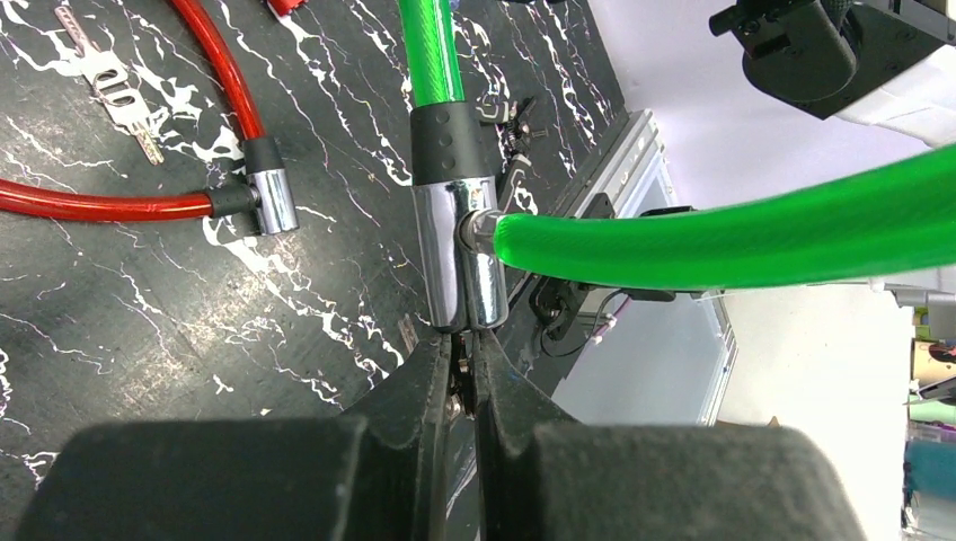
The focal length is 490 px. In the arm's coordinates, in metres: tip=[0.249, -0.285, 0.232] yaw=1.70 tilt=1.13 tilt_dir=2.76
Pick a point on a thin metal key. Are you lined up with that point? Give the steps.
Thin metal key: at (100, 67)
Going straight down, the gripper lands at: (212, 311)
Error right in the image ≈ -0.062 m
Error up in the image ≈ 0.132 m
Image right, in the arm's axes = (cos(yaw), sin(yaw)) = (cos(1.70), sin(1.70)) = (-0.129, 0.992)
Image up, in the arm's axes = (-sin(yaw), cos(yaw)) = (-0.992, -0.129)
Move = error right × image right + error up × image up = -0.062 × (-0.129, 0.992) + 0.132 × (-0.992, -0.129) = (-0.123, -0.079) m
Target = tip + move = (0.249, -0.285) + (-0.123, -0.079) = (0.126, -0.364) m
Distance to move = √((-0.123)² + (-0.079)²) = 0.146 m
Lined up (within 0.02 m)? 0.146 ≥ 0.02, so no
